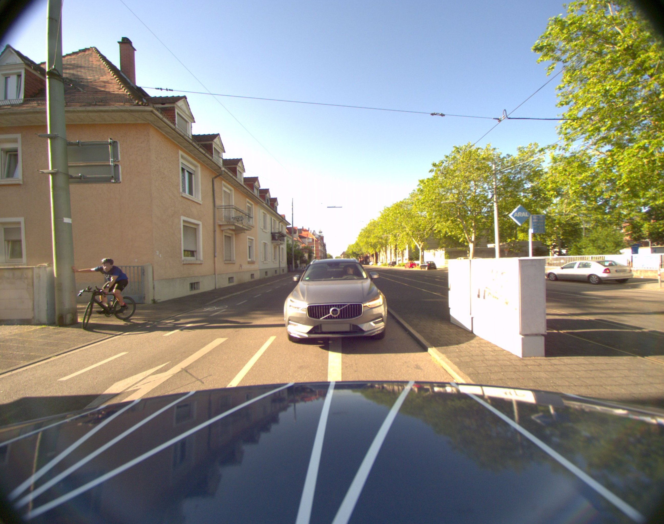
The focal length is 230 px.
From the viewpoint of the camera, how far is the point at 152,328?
6643 millimetres

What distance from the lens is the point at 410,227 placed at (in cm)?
4174

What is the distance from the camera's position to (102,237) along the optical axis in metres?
9.23

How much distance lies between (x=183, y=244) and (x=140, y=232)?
88.4 inches

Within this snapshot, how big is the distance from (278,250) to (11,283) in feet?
78.3

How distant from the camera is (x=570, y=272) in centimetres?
1516

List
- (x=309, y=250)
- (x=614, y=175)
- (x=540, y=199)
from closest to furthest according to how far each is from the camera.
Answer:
(x=614, y=175), (x=540, y=199), (x=309, y=250)

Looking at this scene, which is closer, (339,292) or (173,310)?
(339,292)

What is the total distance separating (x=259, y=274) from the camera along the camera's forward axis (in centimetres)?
2217

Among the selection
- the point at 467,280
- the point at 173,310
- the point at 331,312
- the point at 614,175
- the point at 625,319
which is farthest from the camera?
the point at 614,175

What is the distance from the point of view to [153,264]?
9.34 meters

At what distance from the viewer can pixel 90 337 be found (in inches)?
222

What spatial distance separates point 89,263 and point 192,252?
150 inches

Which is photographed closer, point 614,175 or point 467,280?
point 467,280

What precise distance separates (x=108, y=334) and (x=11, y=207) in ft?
28.6

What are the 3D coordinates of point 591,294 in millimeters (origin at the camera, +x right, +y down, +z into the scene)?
(10515, 1236, 9503)

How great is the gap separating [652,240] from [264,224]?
224 feet

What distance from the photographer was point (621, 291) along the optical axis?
11.4 metres

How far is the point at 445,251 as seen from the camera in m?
42.8

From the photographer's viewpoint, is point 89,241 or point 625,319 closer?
point 625,319

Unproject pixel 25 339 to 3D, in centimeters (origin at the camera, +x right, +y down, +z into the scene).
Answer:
(-690, 169, 522)

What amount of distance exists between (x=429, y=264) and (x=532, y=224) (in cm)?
1696

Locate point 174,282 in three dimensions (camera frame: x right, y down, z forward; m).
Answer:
(-7.12, 0.79, 10.42)
